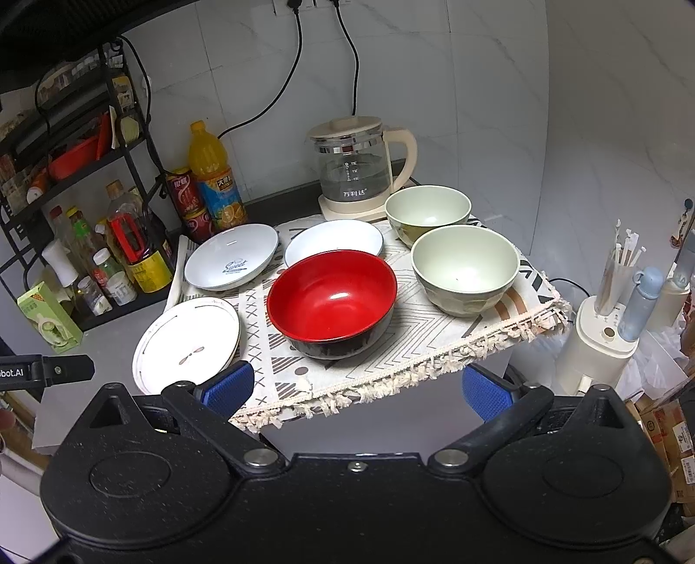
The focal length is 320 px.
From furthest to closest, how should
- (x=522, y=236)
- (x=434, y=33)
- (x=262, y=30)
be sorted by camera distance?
1. (x=522, y=236)
2. (x=434, y=33)
3. (x=262, y=30)

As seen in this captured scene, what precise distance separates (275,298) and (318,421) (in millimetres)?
207

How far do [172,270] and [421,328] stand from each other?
0.47m

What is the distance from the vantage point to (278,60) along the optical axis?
0.56 m

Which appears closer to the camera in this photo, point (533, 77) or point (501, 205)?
point (533, 77)

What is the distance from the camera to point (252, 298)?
53.2cm

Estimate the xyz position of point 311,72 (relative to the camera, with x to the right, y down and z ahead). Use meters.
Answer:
(-0.100, -0.476, 0.597)

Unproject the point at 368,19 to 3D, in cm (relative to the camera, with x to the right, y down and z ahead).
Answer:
(2.6, -60.7, 54.6)

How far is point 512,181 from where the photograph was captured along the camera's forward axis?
961 mm

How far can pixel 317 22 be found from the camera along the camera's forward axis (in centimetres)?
52.3

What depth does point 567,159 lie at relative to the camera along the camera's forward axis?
83.9 centimetres

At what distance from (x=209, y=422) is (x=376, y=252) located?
48.1 cm

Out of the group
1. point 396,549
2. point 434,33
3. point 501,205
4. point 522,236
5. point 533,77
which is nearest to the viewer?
point 396,549

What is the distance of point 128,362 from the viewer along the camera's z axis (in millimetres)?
465

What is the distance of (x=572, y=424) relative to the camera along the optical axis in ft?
0.20

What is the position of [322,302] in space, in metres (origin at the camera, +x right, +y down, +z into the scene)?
(-0.049, 0.021, 0.468)

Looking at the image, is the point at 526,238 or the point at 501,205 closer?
the point at 501,205

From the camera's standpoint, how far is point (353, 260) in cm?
45.8

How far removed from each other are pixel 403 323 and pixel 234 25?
0.68m

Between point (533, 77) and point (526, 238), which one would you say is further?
point (526, 238)

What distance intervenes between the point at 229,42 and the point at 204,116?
17.8 centimetres

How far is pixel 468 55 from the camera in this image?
65.5 cm

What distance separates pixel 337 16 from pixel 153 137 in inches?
19.23
